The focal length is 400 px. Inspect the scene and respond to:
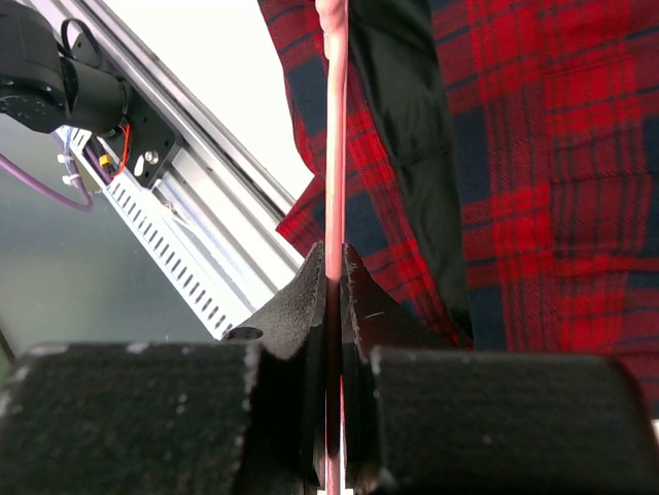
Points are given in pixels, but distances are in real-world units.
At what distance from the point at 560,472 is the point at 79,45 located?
572mm

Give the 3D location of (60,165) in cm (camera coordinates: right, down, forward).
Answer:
(-35.1, -10.9, 50.9)

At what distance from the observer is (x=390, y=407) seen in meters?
0.035

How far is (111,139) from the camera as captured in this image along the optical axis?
0.439 meters

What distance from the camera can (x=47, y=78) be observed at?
32.9 cm

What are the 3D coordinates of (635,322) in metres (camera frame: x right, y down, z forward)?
(0.146, 0.035, 0.193)

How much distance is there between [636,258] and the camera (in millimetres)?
180

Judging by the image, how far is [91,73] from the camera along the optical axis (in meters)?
0.377

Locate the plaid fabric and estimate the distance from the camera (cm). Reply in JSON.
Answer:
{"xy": [556, 155], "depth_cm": 17.4}

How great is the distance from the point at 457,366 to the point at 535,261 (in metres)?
0.170

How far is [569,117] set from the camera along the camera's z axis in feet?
0.558

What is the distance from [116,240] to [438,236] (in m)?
0.382

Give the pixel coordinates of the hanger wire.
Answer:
(332,155)

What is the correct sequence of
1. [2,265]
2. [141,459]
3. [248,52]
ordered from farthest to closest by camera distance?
[2,265] → [248,52] → [141,459]

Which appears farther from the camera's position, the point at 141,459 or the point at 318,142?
the point at 318,142

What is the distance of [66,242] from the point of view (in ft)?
1.637

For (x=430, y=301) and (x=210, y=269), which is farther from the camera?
(x=210, y=269)

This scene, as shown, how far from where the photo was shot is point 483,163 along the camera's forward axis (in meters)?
0.181

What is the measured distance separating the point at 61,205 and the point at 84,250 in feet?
0.242
